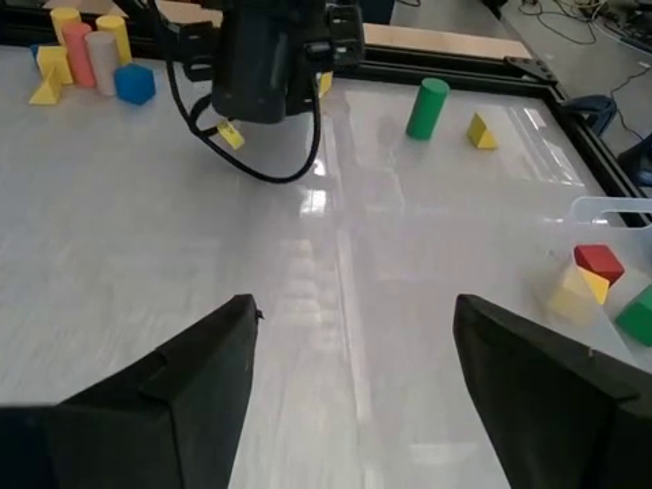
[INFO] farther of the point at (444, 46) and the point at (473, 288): The point at (444, 46)
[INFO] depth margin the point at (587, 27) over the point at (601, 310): 2.943 m
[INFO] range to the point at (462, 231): 0.428 m
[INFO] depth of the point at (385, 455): 0.281 m
